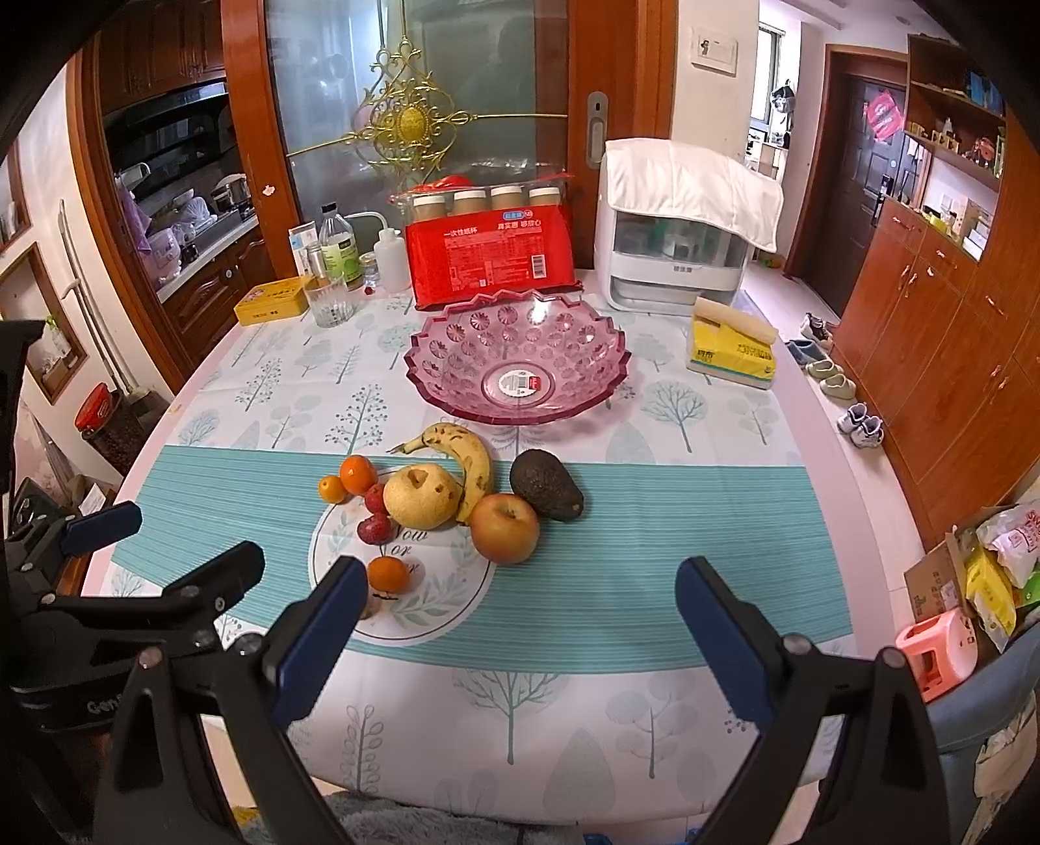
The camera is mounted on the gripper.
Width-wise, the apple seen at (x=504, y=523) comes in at 2.4 inches.
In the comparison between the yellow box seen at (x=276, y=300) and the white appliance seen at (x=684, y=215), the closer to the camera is the white appliance.
